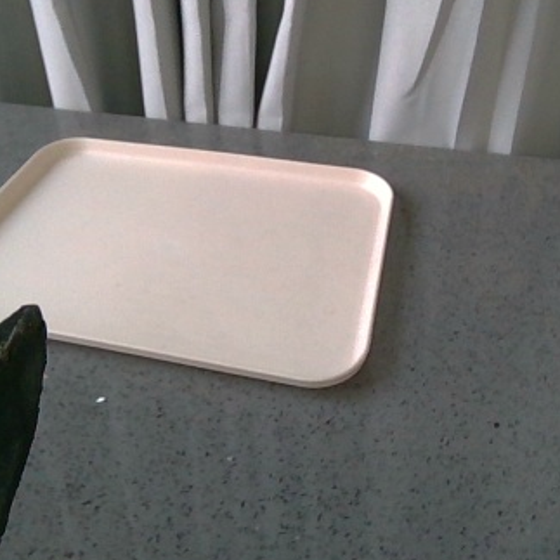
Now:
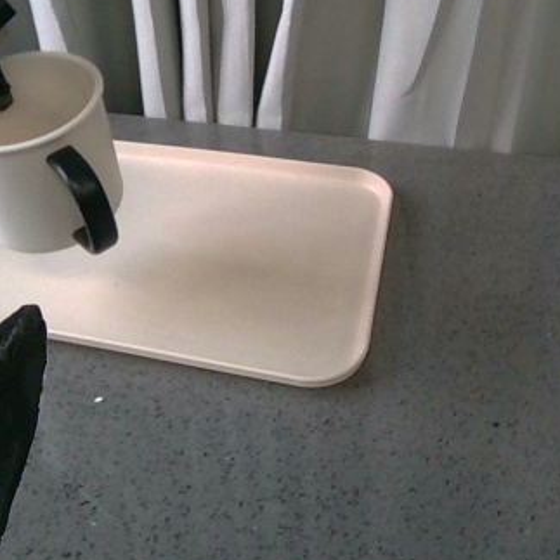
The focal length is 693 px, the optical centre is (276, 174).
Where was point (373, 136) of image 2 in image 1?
[374, 137]
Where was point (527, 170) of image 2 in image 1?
[527, 171]
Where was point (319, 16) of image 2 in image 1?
[320, 17]
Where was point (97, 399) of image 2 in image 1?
[99, 399]
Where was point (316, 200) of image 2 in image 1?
[317, 201]
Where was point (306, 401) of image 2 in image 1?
[307, 401]
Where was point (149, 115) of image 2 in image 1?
[150, 116]
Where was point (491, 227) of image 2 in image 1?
[491, 229]
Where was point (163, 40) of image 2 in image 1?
[164, 41]
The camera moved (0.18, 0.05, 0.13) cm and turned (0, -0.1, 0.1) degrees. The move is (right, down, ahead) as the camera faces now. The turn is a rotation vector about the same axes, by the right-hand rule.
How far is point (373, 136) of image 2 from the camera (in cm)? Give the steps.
Same point in image 1: (374, 137)
Lens distortion: small
Corrected for the turn = (374, 137) rotated by (0, 0.1, -0.1) degrees = (375, 137)
Shift in x = 375 − 373 = 2 px, too small to triangulate
Estimated depth ≈ 64.3 cm
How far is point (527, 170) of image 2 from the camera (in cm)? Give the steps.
Same point in image 1: (527, 171)
Lens distortion: small
Corrected for the turn = (527, 171) rotated by (0, 0.1, -0.1) degrees = (528, 171)
Shift in x = 528 − 527 = 1 px, too small to triangulate
Estimated depth ≈ 60.2 cm
